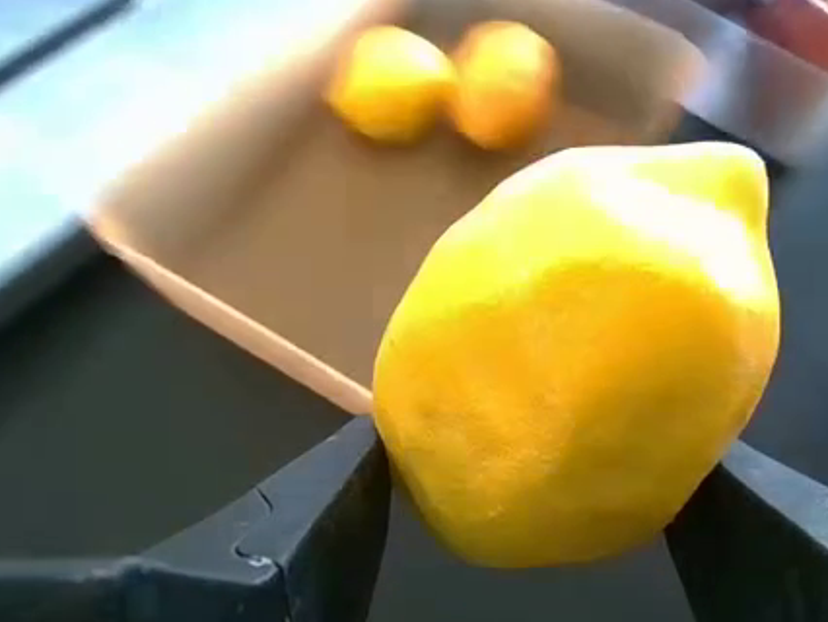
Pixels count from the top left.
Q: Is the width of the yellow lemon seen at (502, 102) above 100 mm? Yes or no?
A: No
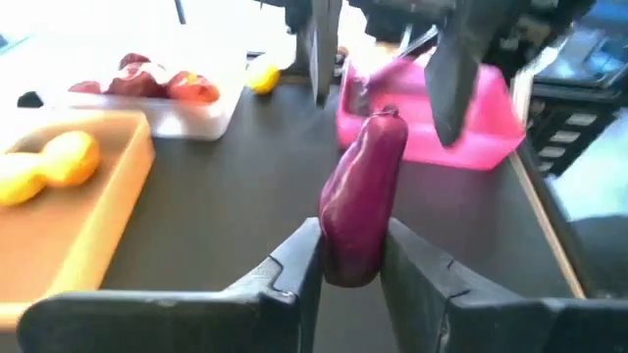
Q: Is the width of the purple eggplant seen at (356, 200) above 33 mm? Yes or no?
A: No
